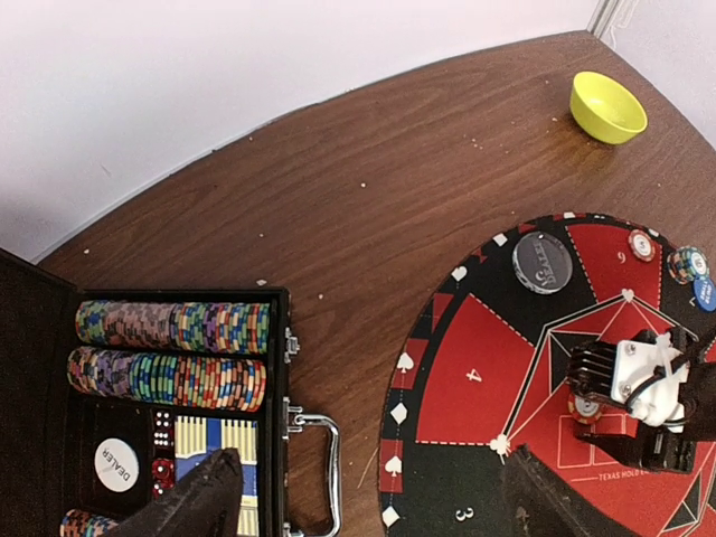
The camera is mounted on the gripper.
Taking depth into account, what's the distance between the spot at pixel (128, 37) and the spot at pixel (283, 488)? ~378 millimetres
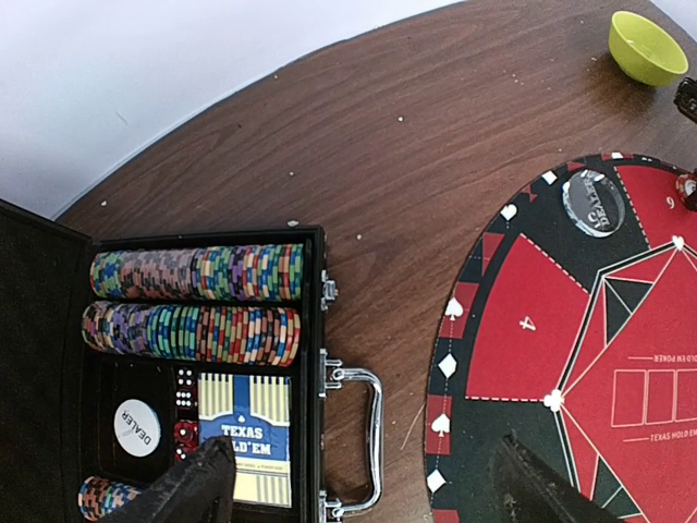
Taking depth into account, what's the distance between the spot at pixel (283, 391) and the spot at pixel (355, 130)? ~228 millimetres
